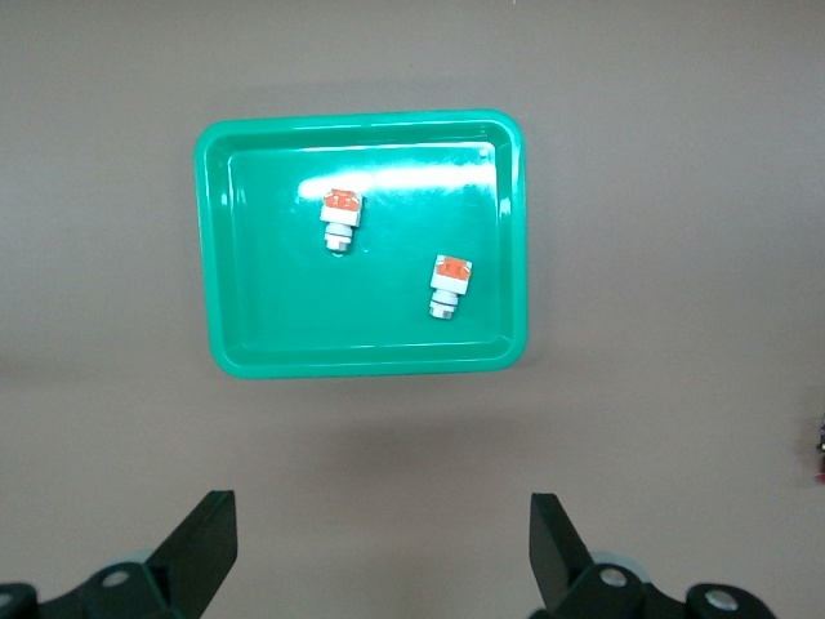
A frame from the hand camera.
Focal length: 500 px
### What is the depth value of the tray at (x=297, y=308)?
55 cm

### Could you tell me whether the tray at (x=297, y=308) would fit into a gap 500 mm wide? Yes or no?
Yes

